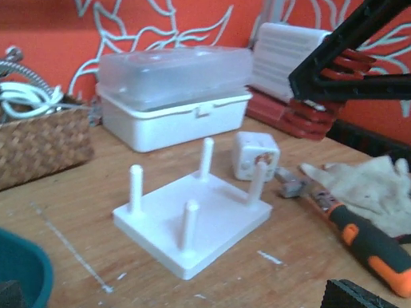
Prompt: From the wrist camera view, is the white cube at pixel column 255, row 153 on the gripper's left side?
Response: no

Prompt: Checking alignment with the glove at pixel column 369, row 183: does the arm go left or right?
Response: right

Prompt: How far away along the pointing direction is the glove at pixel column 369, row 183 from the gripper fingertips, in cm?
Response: around 32.7 centimetres

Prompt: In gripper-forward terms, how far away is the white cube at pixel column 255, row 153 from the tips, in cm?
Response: around 34.5 centimetres

